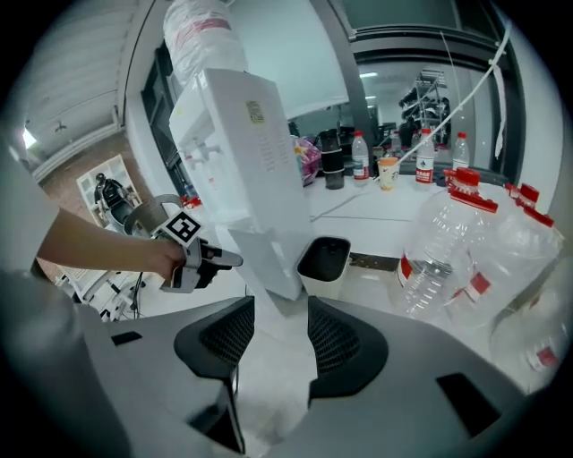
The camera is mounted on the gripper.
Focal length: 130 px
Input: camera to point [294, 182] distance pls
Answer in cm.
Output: 49.0 centimeters
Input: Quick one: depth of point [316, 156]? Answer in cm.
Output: 57.4 centimeters
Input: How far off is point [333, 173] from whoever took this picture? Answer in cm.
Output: 55.0 centimeters
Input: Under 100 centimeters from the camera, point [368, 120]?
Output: Yes
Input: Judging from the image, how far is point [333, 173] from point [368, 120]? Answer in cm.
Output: 32.7 centimeters
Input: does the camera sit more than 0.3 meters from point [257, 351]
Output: Yes
